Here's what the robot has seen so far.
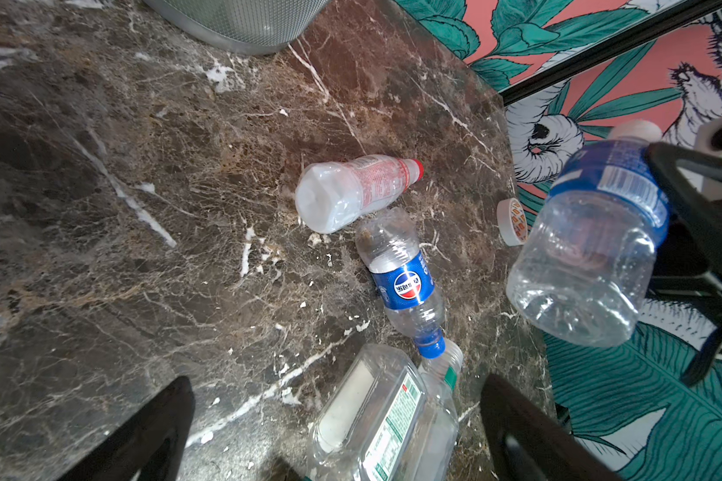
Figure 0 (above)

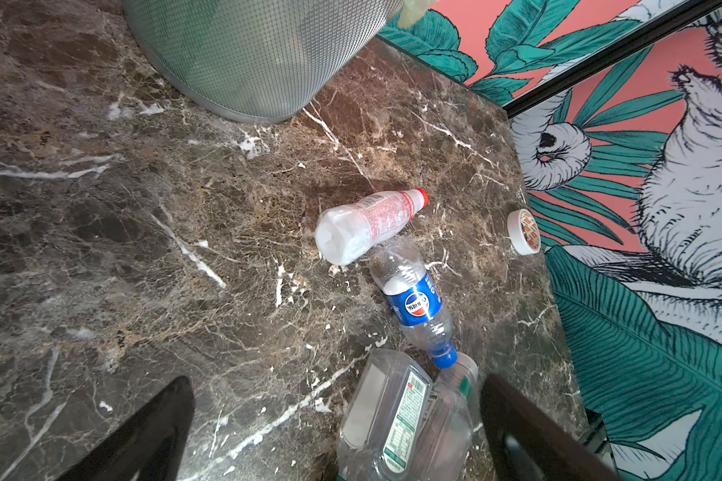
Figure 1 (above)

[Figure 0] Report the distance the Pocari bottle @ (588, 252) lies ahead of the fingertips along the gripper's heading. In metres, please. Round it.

0.08 m

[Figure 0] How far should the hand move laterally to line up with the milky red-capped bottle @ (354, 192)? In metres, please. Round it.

0.02 m right

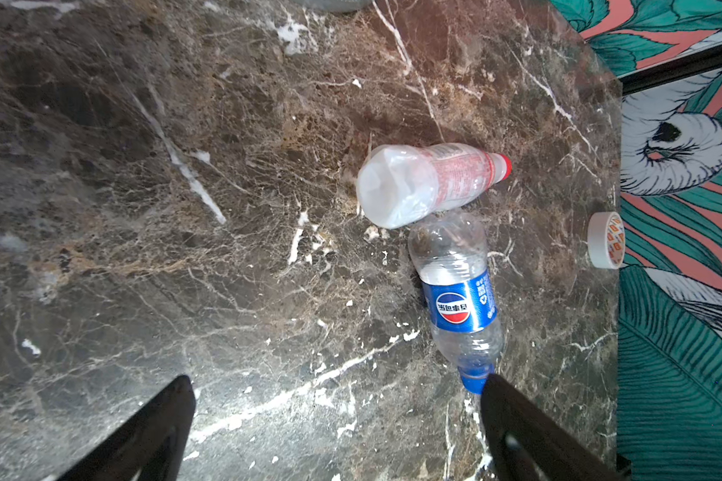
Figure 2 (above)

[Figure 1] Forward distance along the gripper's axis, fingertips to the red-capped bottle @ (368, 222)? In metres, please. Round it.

0.21 m

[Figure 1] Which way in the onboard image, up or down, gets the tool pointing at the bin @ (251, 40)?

up

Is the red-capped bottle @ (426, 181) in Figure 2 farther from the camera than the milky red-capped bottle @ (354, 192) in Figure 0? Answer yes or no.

no

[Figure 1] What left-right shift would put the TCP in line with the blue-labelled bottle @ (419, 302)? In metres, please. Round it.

0.10 m right

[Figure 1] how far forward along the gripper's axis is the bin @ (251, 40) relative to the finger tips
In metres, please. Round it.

0.19 m

